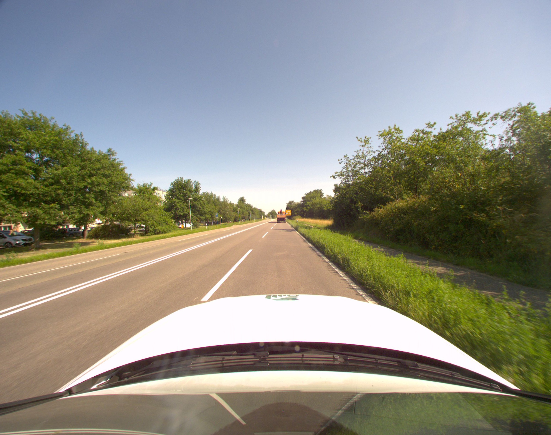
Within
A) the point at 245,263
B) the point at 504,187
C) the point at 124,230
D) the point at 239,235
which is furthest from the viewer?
the point at 124,230

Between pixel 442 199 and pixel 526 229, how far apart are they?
8.44ft

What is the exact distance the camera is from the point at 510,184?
25.0 ft

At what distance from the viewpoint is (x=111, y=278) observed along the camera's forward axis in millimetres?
5313

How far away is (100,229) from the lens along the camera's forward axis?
1121 inches

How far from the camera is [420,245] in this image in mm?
9646

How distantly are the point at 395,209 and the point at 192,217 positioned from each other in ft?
125

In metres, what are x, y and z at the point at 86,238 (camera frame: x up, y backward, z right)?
(-3.01, -28.37, -26.51)

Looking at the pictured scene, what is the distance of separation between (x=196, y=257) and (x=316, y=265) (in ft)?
15.5

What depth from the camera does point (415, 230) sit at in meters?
9.77

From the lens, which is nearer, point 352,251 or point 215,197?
point 352,251

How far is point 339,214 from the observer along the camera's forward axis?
21796 mm

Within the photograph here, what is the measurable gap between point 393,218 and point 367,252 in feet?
23.1

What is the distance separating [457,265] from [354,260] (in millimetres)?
3600

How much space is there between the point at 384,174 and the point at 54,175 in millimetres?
28069

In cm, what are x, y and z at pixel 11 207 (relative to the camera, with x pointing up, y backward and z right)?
(56, -1378, -1790)

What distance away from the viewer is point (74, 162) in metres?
16.7

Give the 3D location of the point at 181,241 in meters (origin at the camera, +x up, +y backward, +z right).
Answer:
(-1.83, -15.15, -7.16)

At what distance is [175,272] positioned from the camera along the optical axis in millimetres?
5946

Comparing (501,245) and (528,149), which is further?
(528,149)

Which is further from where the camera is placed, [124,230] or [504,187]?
[124,230]

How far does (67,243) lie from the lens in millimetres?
24848

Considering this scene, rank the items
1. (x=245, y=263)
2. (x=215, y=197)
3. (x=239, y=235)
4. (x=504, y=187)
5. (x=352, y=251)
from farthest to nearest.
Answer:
(x=215, y=197) → (x=239, y=235) → (x=504, y=187) → (x=245, y=263) → (x=352, y=251)
